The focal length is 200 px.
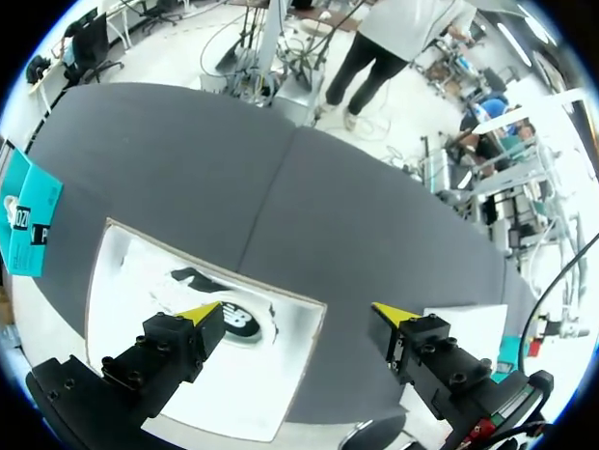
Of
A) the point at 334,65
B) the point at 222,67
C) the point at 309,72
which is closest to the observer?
the point at 222,67

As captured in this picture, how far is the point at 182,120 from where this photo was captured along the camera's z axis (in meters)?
0.385

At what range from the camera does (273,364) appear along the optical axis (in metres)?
0.324

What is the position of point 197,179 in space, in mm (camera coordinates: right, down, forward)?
(-206, -94, 368)

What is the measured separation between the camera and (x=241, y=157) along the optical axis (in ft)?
1.317

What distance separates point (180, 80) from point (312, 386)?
2.120 metres

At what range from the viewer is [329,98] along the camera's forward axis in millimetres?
1352

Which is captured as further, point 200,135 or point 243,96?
point 243,96

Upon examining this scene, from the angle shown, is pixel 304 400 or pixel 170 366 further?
pixel 304 400

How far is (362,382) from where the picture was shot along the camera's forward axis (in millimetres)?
357

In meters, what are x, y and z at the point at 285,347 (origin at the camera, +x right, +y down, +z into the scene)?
(-0.028, 0.232, 0.337)

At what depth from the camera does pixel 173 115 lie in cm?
38.1

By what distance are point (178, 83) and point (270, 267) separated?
1.834 meters

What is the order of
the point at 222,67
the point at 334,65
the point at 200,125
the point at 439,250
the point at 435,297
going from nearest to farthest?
the point at 200,125 → the point at 435,297 → the point at 439,250 → the point at 222,67 → the point at 334,65

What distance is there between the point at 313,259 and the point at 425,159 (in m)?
1.731

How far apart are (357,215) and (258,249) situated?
22.4 centimetres

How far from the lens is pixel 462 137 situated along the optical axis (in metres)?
1.195

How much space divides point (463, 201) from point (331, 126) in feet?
4.121

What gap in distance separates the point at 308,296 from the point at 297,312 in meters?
0.037

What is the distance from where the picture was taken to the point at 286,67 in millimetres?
1036

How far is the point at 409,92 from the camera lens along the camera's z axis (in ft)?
6.397

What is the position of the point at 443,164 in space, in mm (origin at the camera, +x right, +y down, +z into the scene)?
(1157, -495, 1293)
